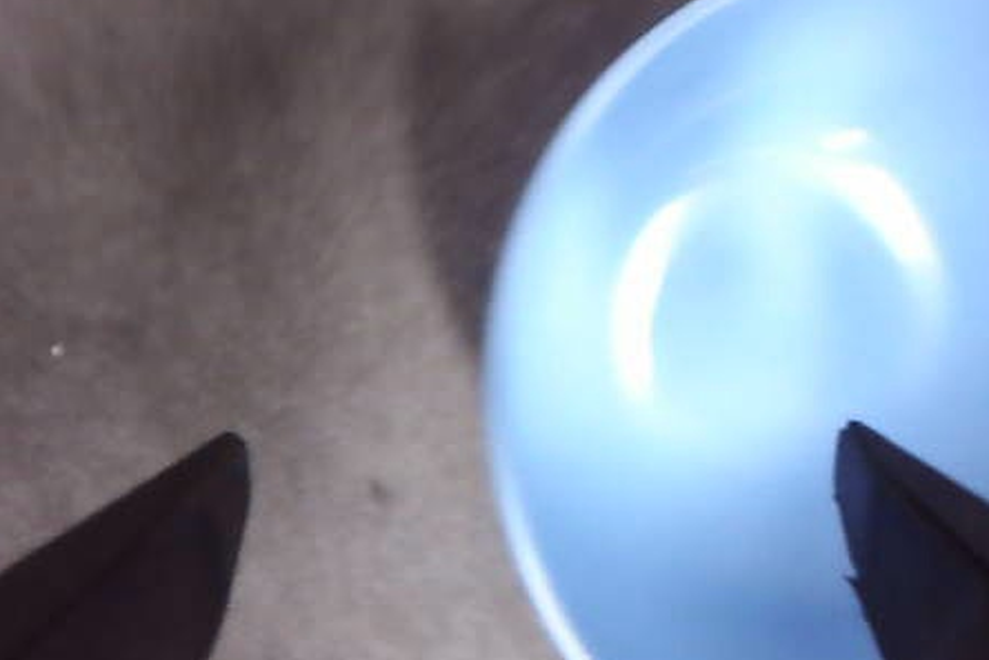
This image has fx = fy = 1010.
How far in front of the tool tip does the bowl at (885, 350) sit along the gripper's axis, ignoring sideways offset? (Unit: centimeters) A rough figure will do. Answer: 8 centimeters
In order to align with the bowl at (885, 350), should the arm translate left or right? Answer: right
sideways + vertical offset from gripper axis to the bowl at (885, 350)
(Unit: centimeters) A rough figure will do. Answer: 7 centimeters right / 3 centimeters down
